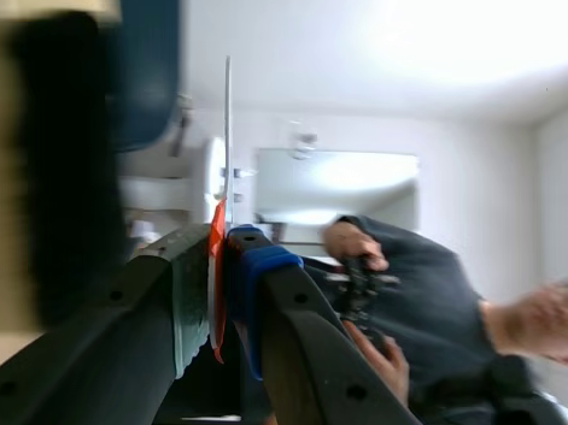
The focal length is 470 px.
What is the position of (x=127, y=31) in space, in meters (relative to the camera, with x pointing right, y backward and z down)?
(-0.177, -0.532, -0.204)

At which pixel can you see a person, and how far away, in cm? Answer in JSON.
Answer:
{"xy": [440, 306], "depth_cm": 105.9}

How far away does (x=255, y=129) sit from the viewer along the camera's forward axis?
2.717 meters

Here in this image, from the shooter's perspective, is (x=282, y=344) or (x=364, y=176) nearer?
(x=282, y=344)

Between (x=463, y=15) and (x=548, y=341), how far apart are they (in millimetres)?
1306

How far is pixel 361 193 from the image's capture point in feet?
9.491

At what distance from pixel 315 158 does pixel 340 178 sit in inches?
9.52

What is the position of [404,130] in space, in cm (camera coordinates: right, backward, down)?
(68.2, -272.0, -46.4)

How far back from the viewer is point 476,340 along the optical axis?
1.032 metres

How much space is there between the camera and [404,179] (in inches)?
113.55

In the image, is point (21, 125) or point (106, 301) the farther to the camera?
point (21, 125)

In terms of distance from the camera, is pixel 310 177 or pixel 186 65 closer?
pixel 186 65

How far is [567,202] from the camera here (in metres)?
2.468

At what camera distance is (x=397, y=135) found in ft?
8.917

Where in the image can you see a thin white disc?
(228,139)

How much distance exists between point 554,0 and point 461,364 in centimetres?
140.3

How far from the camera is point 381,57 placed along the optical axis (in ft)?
6.958

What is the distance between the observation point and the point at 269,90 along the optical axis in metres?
2.487

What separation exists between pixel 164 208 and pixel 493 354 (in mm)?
1928
